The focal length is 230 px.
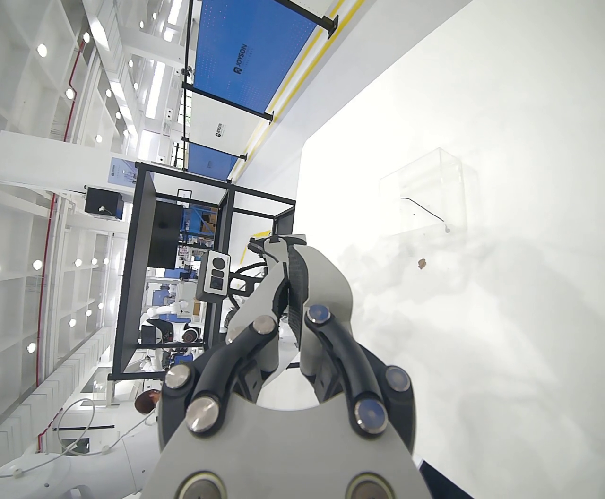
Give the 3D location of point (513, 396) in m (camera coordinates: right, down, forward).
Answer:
(0.203, 0.142, 0.198)

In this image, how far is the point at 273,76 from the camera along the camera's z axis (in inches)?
86.45

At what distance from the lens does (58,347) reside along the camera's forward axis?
129.91 inches

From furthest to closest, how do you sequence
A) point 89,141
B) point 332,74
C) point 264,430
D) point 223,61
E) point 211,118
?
1. point 89,141
2. point 211,118
3. point 223,61
4. point 332,74
5. point 264,430

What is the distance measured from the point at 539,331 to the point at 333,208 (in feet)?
1.294

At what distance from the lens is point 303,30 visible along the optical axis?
1740mm

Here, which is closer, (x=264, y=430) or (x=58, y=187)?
(x=264, y=430)

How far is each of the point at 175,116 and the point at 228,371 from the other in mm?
5415

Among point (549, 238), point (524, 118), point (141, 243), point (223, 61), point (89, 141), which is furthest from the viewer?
point (89, 141)

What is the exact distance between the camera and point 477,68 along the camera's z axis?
0.878 ft

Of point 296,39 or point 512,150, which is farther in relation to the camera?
point 296,39

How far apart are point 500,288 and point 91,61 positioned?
513.8 cm

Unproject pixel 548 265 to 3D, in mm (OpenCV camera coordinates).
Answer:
(226, 18, 192)

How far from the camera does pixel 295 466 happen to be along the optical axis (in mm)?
50

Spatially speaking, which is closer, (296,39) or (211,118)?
(296,39)

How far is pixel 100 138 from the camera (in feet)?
11.977

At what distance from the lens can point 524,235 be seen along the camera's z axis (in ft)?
0.694

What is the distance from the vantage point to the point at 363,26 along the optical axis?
4.931 feet

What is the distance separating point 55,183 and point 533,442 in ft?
11.316

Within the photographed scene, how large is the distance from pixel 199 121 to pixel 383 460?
12.100 ft

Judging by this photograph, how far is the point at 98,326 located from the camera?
170.07 inches

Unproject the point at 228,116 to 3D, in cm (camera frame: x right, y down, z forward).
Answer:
(-91.5, -167.1, 291.1)

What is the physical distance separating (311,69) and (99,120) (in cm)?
371.5
